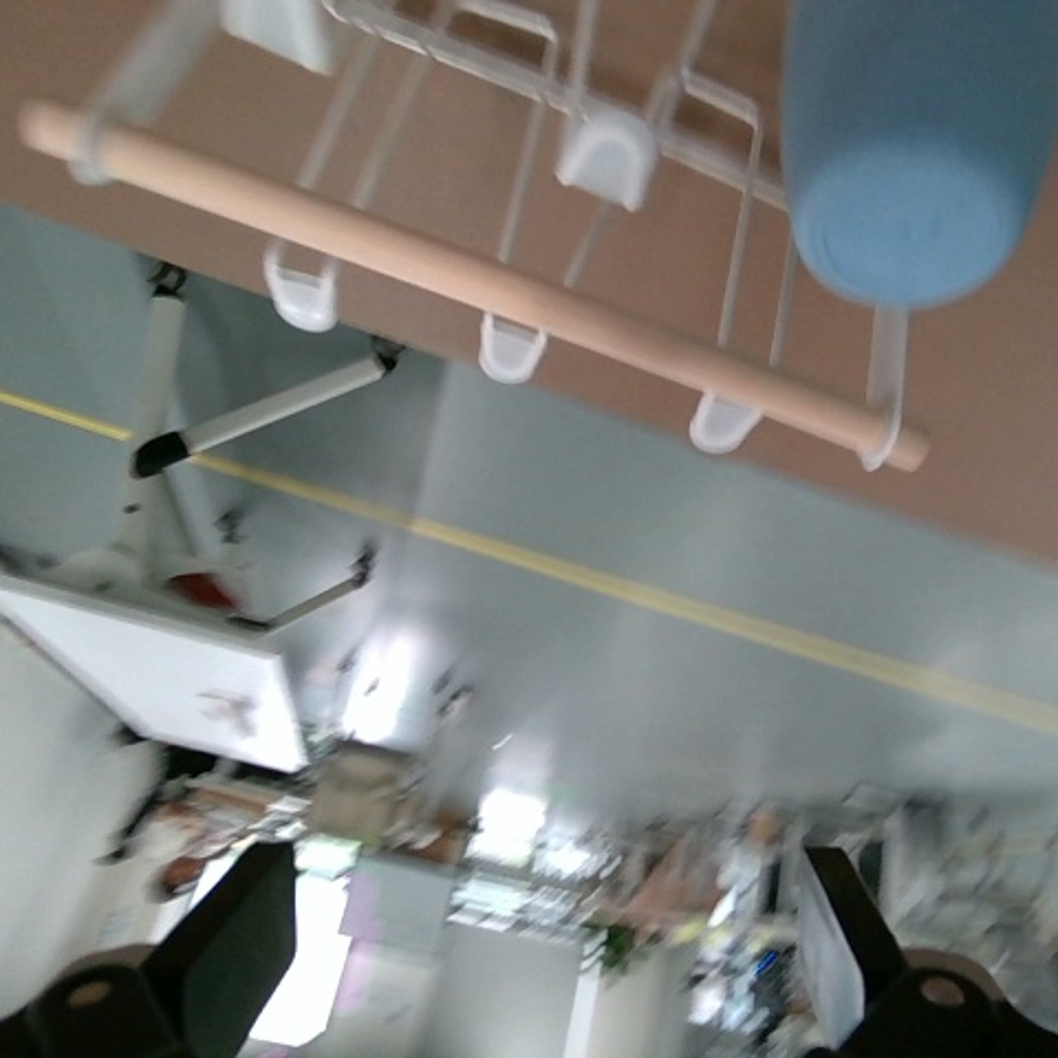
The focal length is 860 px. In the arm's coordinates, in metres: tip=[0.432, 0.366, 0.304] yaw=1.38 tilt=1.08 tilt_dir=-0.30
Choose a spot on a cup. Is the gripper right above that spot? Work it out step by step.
Cup: pixel (924, 144)
Where the gripper would land: above the picture
Offset right in the picture ~ 0.051 m
Offset up in the picture ~ 0.037 m, after correcting for the viewing angle (in raw pixels, the point is below the landing spot)
Picture right, in the arm's axes = (cos(yaw), sin(yaw)) = (cos(1.38), sin(1.38)) = (0.190, 0.982)
Picture up, in the arm's axes = (-sin(yaw), cos(yaw)) = (-0.982, 0.190)
Move = offset right * picture right + offset up * picture up = 0.051 * (0.190, 0.982) + 0.037 * (-0.982, 0.190) = (-0.027, 0.057) m
Target = tip + move = (0.432, 0.366) + (-0.027, 0.057) = (0.405, 0.423) m
Length of the move = sqrt((-0.027)**2 + 0.057**2) = 0.063 m
Lined up (within 0.02 m)? 0.063 >= 0.02, so no
